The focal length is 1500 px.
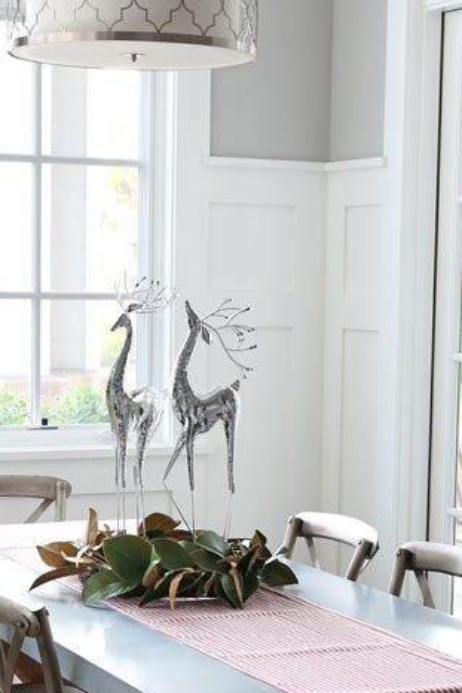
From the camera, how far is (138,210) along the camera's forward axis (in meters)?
5.58

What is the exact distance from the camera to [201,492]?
18.3 ft

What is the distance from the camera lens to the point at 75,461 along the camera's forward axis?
209 inches

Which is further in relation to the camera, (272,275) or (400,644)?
(272,275)

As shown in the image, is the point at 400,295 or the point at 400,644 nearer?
the point at 400,644

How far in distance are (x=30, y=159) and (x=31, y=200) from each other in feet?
0.46

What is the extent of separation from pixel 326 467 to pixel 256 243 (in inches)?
35.7

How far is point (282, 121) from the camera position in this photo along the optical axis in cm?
577

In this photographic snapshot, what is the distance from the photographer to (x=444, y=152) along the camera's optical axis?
5.32 meters

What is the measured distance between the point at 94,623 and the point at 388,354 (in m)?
2.49

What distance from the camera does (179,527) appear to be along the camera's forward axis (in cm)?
354

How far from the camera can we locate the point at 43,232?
5.41m

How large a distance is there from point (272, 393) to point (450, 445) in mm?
807

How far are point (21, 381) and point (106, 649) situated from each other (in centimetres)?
260

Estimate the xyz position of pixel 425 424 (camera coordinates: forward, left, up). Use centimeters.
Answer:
(534, -69, -28)

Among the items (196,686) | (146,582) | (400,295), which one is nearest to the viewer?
(196,686)

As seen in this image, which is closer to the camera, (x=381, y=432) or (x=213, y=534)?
(x=213, y=534)

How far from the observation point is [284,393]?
5.79 meters

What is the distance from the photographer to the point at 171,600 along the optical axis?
10.6 feet

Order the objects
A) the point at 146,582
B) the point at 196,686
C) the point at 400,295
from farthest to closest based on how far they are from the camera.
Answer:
the point at 400,295, the point at 146,582, the point at 196,686

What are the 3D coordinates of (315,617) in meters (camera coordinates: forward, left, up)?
(3.23, -0.18, -0.59)

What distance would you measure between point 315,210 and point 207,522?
128 centimetres

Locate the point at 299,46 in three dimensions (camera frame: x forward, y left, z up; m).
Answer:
(5.78, -0.26, 1.13)
